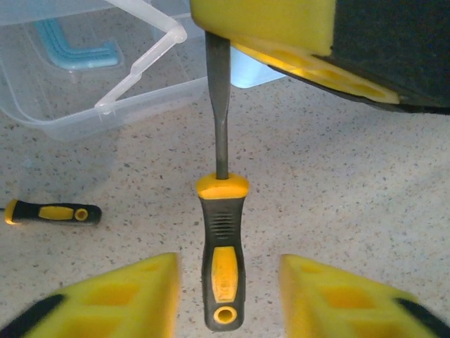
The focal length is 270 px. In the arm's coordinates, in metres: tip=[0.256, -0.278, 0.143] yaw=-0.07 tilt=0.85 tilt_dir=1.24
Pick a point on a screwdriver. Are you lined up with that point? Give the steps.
Screwdriver: at (223, 267)
Going straight down, the gripper lands at: (228, 269)
Offset right in the image ~ -0.003 m
Offset up in the image ~ 0.000 m
Image right, in the arm's axes = (cos(yaw), sin(yaw)) = (cos(-0.07), sin(-0.07)) = (0.998, -0.070)
Image up, in the arm's axes = (-sin(yaw), cos(yaw)) = (0.070, 0.998)
Move = offset right * image right + offset up * image up = -0.003 * (0.998, -0.070) + 0.000 * (0.070, 0.998) = (-0.003, 0.000) m
Target = tip + move = (0.256, -0.278) + (-0.003, 0.000) = (0.253, -0.278) m
Length of the move = sqrt((-0.003)**2 + 0.000**2) = 0.003 m
Lined up (within 0.02 m)? 0.003 < 0.02, so yes
